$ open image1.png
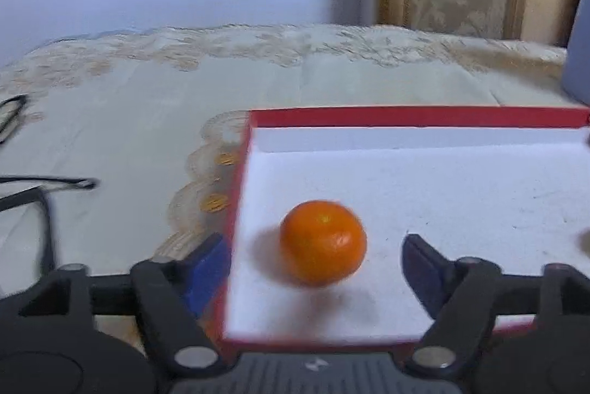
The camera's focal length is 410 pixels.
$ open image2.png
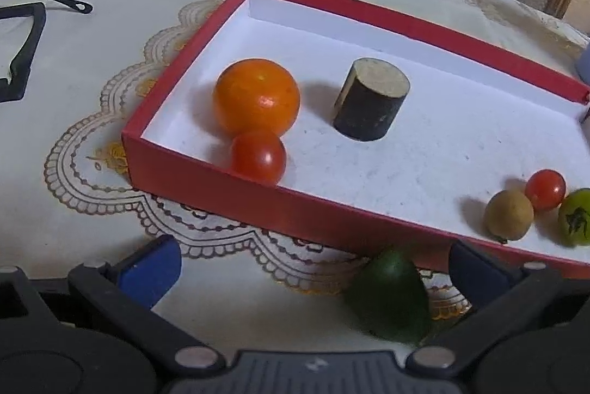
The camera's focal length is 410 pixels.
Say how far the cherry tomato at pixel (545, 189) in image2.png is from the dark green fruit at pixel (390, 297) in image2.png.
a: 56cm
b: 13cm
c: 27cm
b
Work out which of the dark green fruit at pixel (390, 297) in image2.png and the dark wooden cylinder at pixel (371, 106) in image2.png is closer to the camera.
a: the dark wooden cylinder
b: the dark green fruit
b
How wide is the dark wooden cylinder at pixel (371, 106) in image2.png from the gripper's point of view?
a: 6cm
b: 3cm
b
